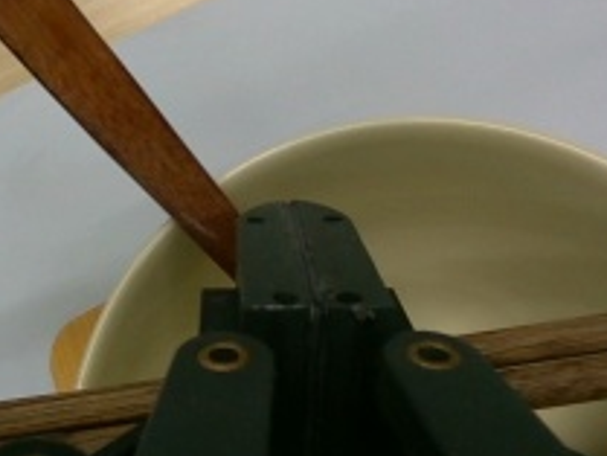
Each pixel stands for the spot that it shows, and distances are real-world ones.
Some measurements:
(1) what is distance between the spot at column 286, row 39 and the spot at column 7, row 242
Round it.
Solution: Approximately 12 cm
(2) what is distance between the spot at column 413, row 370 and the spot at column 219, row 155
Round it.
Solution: Approximately 15 cm
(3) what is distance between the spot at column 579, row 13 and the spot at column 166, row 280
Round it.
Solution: Approximately 17 cm
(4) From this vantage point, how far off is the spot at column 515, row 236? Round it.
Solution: Approximately 14 cm
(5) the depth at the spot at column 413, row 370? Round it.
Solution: Approximately 7 cm
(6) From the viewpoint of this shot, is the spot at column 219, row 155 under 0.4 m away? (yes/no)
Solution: Yes
